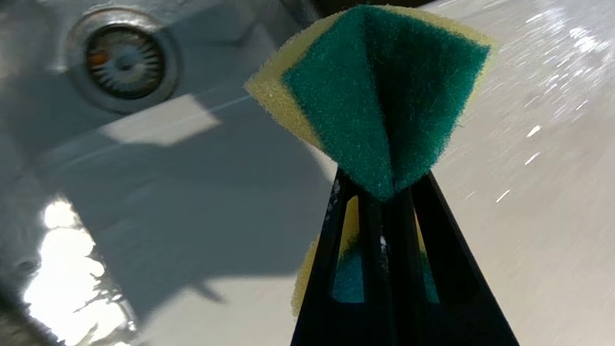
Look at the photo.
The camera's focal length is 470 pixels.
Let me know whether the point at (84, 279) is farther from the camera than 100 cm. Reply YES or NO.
NO

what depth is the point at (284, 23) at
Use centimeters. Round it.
It's 62 cm away.

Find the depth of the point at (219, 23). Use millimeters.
The camera is 593 mm from the point at (219, 23).

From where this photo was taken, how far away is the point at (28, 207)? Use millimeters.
The point at (28, 207) sits about 501 mm away.

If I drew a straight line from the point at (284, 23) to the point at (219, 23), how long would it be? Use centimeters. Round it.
About 9 cm.

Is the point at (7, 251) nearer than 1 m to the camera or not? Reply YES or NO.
YES

